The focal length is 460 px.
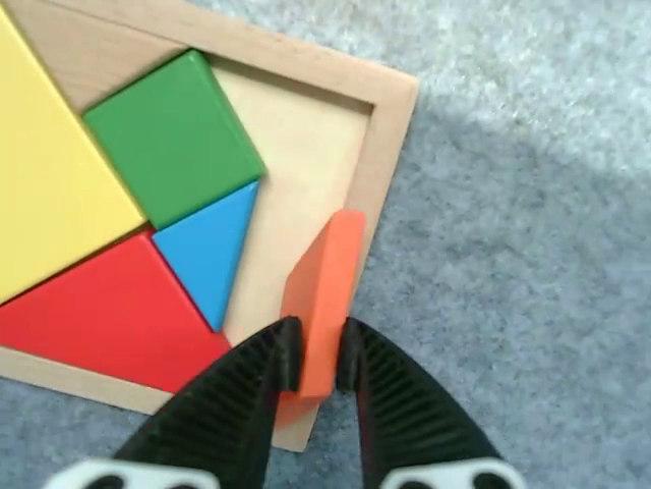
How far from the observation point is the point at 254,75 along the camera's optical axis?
12.4cm

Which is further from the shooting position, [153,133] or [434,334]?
[434,334]

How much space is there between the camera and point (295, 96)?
0.412 ft

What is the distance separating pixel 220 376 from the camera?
0.322 feet

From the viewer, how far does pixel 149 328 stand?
5.40 inches

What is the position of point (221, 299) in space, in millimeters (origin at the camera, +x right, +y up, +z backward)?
(-34, -16, -134)

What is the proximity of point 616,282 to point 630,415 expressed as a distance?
0.159 feet

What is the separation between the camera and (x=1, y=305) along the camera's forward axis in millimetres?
137

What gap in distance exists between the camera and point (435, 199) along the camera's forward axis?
13.5cm

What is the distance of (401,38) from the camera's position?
0.124 meters

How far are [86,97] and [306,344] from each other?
0.279ft

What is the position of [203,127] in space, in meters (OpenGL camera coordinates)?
(-0.035, 0.031, -0.120)

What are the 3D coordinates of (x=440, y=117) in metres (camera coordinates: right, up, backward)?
(0.029, 0.036, -0.129)

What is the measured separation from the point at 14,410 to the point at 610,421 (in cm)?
20.1

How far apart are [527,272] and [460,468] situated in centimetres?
8.0

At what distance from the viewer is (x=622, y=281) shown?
14.0 centimetres

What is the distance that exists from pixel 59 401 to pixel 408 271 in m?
0.124

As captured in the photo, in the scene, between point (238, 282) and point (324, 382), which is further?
point (238, 282)

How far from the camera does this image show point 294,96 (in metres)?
0.126

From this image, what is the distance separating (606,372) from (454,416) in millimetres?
87
